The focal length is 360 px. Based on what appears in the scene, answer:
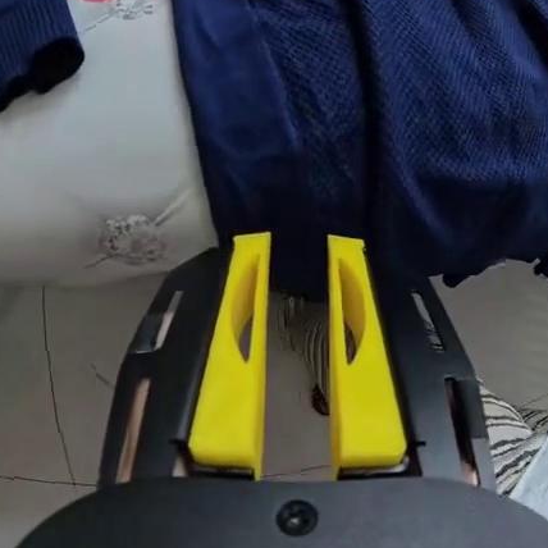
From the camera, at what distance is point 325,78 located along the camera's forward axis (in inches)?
6.81

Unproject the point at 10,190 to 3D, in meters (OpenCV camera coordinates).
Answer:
(-0.133, -0.038, 0.151)

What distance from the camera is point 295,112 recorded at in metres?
0.171

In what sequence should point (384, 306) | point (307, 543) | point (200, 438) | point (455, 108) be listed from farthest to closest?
point (455, 108), point (384, 306), point (200, 438), point (307, 543)

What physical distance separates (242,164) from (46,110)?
4.29 inches

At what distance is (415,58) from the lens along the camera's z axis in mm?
186

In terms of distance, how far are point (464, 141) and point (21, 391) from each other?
1.032 metres

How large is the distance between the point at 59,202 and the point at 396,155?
6.90 inches

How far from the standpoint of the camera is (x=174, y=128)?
0.165 meters

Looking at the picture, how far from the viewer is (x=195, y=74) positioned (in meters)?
0.162

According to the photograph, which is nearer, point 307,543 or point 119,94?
point 307,543

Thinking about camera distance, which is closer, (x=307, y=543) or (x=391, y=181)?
(x=307, y=543)

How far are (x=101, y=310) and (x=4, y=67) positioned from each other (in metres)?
0.741

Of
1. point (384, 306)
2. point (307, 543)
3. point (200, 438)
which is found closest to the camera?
point (307, 543)

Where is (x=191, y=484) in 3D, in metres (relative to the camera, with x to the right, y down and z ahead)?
(-0.014, 0.035, 0.055)

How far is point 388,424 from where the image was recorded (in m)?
0.068

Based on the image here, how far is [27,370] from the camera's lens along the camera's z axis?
77.8 cm

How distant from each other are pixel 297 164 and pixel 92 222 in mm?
104

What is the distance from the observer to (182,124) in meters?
0.166

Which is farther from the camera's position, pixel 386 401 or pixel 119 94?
pixel 119 94

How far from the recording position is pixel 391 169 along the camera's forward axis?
18.2cm

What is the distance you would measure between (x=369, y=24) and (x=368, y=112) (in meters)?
0.061

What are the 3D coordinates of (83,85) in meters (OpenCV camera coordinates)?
(-0.102, -0.095, 0.158)
